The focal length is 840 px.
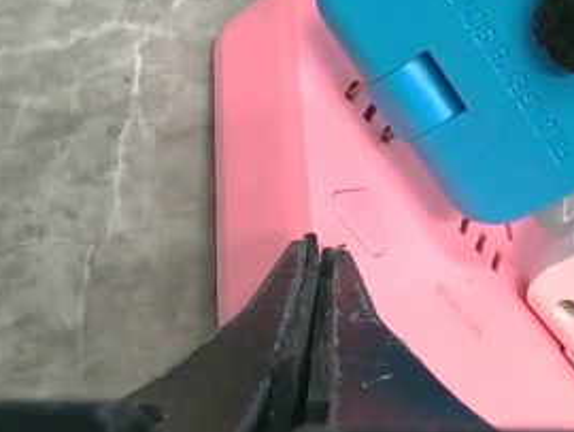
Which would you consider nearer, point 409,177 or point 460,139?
point 460,139

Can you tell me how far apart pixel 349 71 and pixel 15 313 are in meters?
0.09

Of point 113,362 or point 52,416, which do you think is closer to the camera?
point 52,416

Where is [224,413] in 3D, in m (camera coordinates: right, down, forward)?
(-0.006, 0.018, 0.078)

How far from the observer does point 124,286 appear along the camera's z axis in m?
0.18

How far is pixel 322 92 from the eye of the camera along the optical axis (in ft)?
0.58

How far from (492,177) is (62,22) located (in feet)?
0.33

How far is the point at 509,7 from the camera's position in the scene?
0.15 meters

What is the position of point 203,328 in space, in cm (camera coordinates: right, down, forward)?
(-1.8, 2.5, 18.8)

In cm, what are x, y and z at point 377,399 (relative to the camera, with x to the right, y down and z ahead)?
(0.9, 1.8, 8.2)

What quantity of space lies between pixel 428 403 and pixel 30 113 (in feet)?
0.41

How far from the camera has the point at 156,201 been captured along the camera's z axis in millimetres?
189

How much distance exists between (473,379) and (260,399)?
4.01 inches

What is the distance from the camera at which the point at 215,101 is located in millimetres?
197

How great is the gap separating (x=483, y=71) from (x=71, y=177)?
0.09 metres

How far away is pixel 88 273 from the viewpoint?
0.579ft

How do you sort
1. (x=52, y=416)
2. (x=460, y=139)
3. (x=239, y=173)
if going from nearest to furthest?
(x=52, y=416), (x=460, y=139), (x=239, y=173)

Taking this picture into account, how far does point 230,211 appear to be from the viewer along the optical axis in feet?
0.59

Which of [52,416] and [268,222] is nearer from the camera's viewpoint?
[52,416]

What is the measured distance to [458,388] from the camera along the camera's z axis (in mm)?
169

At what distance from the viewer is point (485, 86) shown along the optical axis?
0.15m

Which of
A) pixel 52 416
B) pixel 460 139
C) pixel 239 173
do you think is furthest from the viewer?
pixel 239 173

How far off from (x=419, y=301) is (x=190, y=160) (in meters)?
0.06
